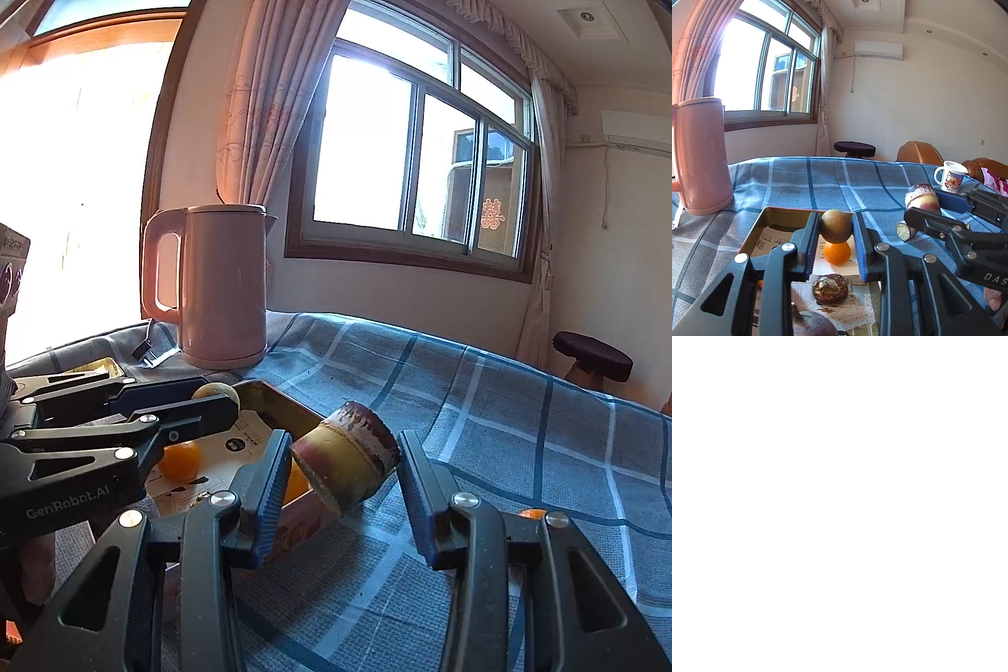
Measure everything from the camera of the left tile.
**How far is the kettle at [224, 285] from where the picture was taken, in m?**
The camera is 0.413 metres from the kettle at [224, 285].

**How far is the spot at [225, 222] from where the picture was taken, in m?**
The camera is 0.383 metres from the spot at [225, 222].

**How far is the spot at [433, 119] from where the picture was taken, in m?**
The camera is 1.383 metres from the spot at [433, 119].

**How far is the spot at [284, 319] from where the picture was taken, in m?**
The camera is 0.558 metres from the spot at [284, 319].

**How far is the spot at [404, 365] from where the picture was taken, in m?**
The camera is 0.423 metres from the spot at [404, 365].

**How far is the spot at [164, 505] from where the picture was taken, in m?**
The camera is 0.190 metres from the spot at [164, 505].

